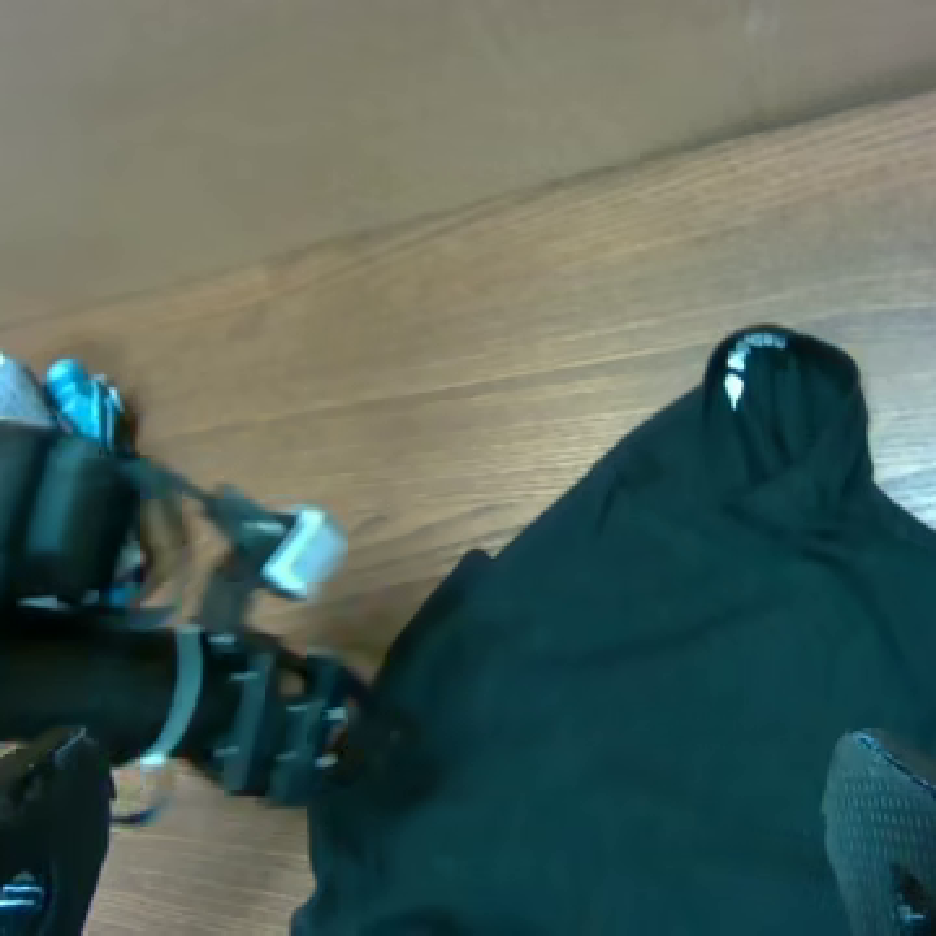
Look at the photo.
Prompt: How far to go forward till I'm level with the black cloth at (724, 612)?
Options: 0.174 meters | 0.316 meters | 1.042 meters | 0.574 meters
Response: 0.316 meters

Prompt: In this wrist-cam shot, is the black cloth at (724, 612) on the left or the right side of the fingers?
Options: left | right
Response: right

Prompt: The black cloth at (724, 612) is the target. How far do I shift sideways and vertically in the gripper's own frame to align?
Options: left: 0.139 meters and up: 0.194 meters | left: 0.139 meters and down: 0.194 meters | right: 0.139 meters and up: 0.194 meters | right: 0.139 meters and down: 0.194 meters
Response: right: 0.139 meters and down: 0.194 meters

